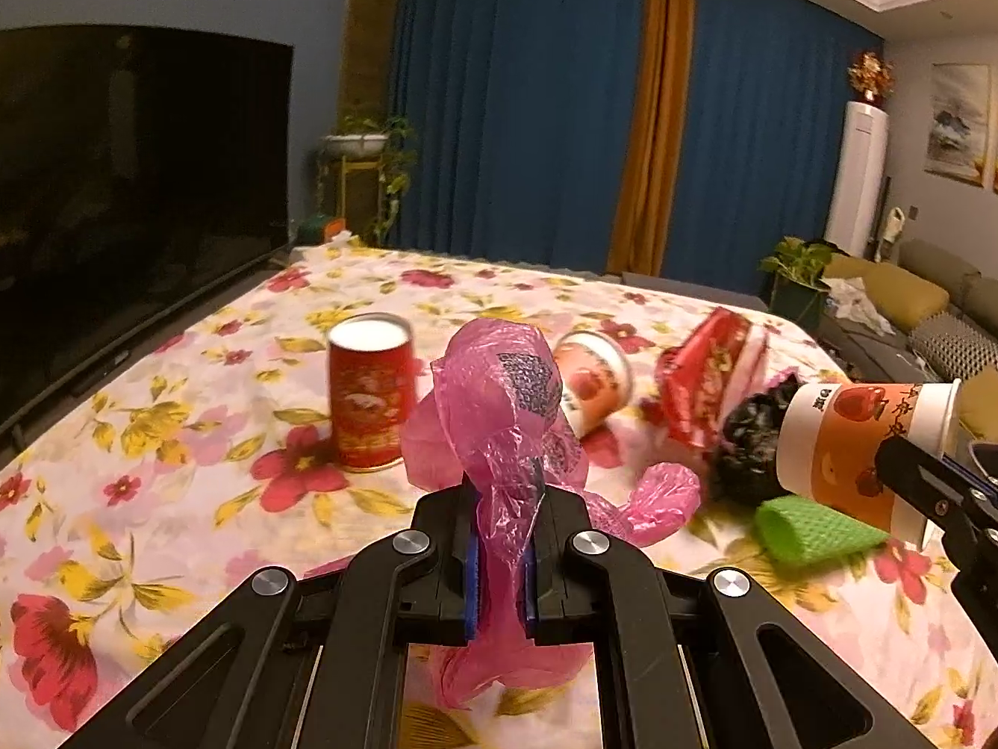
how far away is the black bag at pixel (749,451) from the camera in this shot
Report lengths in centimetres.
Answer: 25.4 cm
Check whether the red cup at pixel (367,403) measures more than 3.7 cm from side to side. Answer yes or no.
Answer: Yes
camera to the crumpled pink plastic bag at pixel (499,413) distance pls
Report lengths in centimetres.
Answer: 9.5 cm
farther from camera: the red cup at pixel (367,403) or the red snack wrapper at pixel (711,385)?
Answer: The red snack wrapper
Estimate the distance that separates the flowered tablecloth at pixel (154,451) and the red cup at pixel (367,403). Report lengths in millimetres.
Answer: 173 mm
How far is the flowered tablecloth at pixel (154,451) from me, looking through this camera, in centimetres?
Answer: 24.8 cm
